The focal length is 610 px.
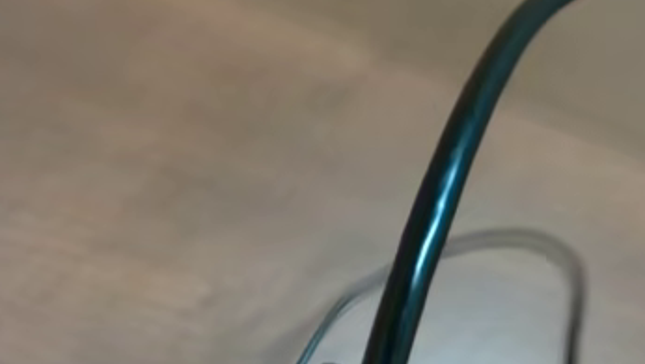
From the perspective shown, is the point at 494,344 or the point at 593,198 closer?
the point at 494,344

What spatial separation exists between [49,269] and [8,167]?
86 millimetres

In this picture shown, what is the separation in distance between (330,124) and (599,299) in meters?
0.246

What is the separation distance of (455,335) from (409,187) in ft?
0.383

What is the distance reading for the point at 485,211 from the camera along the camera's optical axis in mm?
464

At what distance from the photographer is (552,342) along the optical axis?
0.421 metres

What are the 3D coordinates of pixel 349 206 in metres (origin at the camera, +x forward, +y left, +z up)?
(0.455, -0.021, -0.018)

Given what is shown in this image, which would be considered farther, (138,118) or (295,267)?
(138,118)

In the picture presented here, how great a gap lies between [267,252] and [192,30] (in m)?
0.206

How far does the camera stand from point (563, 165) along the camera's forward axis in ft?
1.606

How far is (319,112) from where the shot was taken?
49.0cm

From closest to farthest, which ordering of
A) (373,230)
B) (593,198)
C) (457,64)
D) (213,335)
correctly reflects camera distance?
(213,335) → (373,230) → (593,198) → (457,64)

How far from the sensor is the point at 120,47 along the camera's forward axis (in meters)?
0.500

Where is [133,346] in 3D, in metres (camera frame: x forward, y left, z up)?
(0.397, 0.121, -0.105)

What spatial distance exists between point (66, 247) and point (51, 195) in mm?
42

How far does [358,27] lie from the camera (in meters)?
0.527

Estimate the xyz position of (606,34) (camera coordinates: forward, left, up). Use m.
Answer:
(0.429, -0.209, 0.108)

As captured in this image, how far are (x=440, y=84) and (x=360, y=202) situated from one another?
134mm

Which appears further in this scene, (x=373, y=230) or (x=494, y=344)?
(x=373, y=230)

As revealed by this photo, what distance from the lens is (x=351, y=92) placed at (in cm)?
50.2

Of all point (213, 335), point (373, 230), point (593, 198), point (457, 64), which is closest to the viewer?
point (213, 335)

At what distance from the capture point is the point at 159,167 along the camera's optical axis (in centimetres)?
45.6

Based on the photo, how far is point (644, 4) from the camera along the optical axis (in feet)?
1.303
